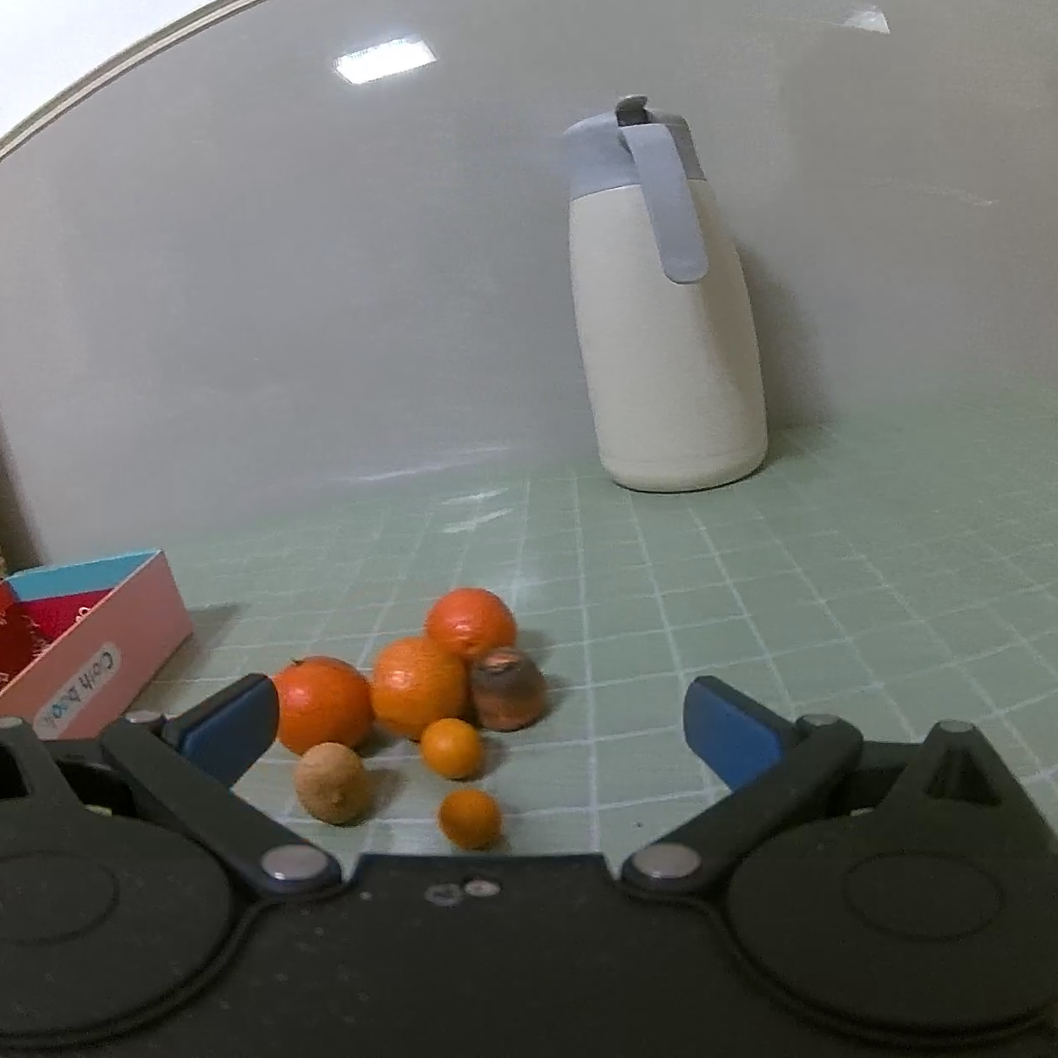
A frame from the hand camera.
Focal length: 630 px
Which of the two, the brown fruit at [508, 688] or the white thermos jug, is longer in real life?
=> the white thermos jug
For reaching the white thermos jug, does the box at [101, 661] go up or down in the picture?
=> up
Vertical direction only, in the image: which way is the white thermos jug from the brown fruit at [508, 688], up or down?
=> up
The tan kiwi-like fruit at [332, 781] stays put; if you carried the white thermos jug there, would you move it right or left across the image?
=> left
